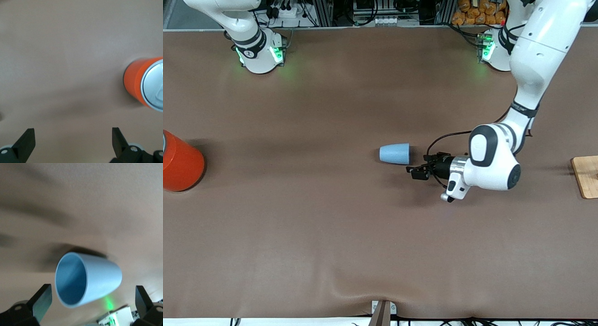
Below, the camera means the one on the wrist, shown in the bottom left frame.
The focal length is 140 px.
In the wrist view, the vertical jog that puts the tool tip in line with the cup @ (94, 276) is 0.8 centimetres up.
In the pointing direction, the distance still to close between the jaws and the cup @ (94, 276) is 3.5 centimetres.
